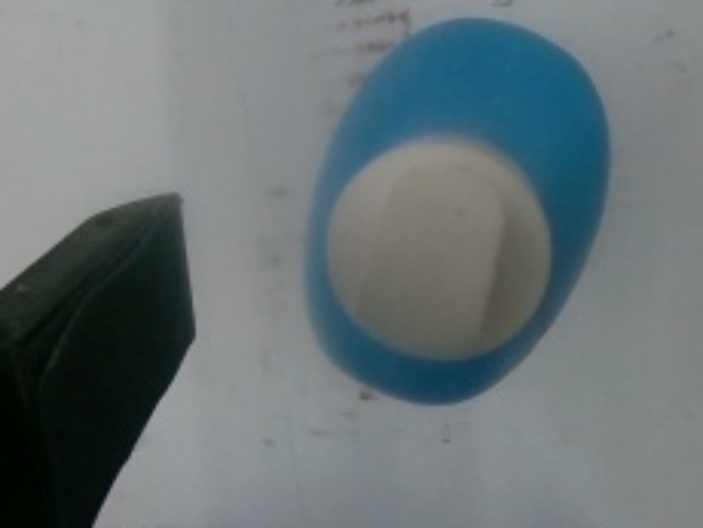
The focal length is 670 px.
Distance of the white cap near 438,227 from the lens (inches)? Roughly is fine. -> 3 inches.
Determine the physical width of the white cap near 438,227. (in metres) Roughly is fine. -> 0.03 metres.
